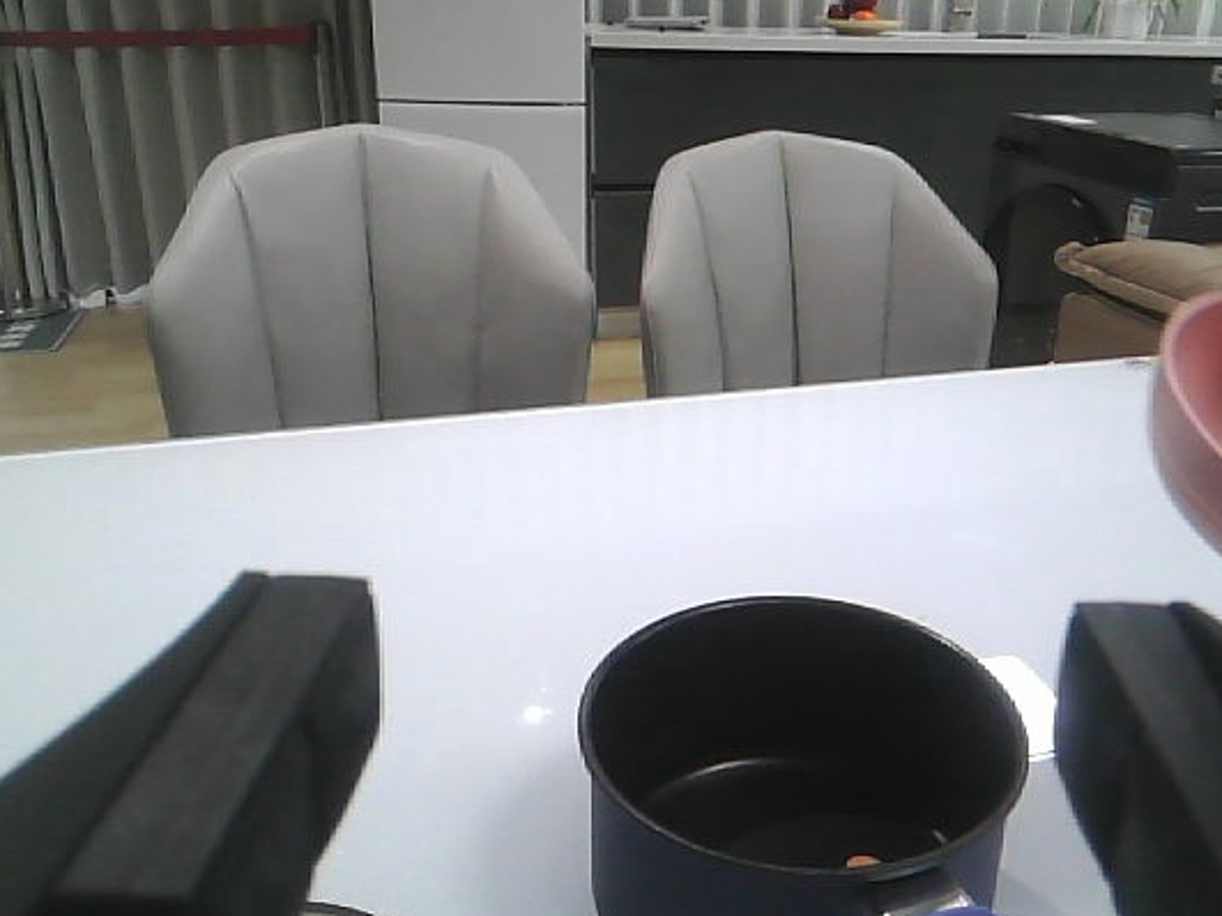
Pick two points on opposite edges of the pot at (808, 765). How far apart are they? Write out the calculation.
Physical size ≈ 14.8 cm
Edge pixels: (592, 798), (1016, 798)
Size in pixels = 1016 - 592 = 424 px
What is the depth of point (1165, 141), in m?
2.117
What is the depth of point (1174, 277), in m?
1.813
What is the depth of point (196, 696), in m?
0.083
